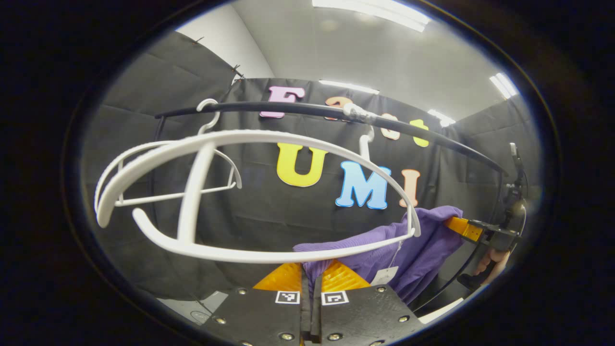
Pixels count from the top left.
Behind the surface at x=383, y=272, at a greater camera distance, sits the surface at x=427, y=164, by 72.3 cm.
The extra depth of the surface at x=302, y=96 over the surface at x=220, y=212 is 21.4 cm.
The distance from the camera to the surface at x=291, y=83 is 105.9 cm.
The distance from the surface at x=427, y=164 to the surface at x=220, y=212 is 145.9 cm.
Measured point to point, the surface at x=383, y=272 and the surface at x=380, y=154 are 90.9 cm apart.
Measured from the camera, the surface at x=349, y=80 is 234.5 cm away.
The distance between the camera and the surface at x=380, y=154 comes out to 91.9 cm.
